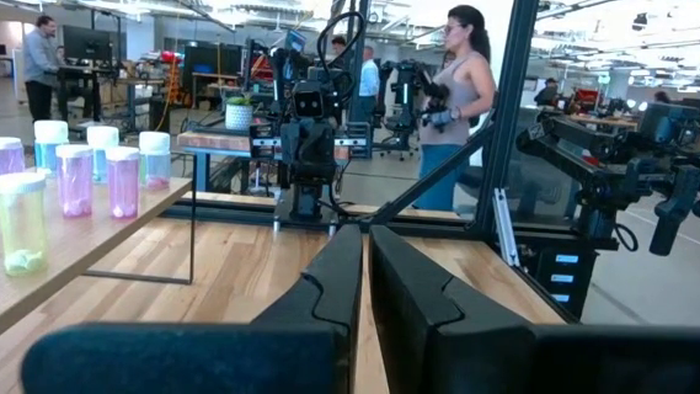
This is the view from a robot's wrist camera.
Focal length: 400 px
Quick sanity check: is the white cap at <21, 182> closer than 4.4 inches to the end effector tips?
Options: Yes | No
No
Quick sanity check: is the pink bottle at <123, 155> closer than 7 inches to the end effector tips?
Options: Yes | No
No
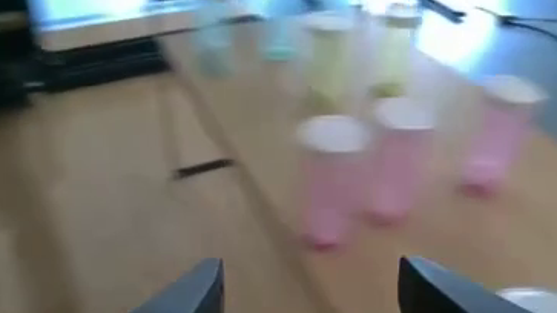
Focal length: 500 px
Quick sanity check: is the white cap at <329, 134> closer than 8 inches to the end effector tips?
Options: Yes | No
Yes
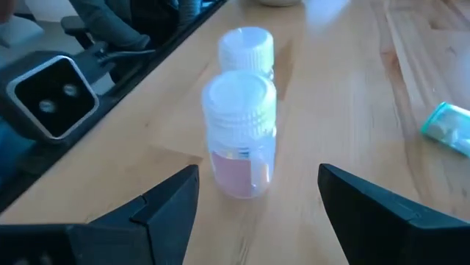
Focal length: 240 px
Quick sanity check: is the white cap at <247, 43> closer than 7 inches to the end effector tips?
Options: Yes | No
Yes
